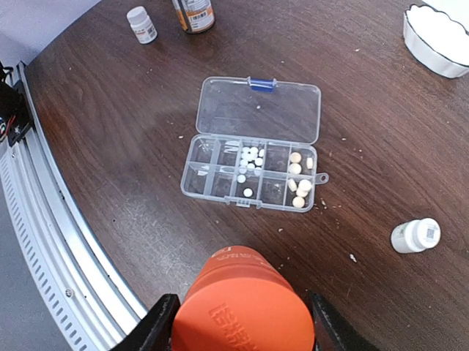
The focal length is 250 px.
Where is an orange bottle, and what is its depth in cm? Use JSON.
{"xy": [239, 306], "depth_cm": 7.2}
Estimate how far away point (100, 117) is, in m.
0.308
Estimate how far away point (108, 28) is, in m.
0.394
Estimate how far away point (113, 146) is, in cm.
28.8
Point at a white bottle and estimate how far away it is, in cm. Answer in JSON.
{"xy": [142, 25], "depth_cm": 31.7}
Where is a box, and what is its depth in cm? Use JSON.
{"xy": [272, 116], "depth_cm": 27.1}
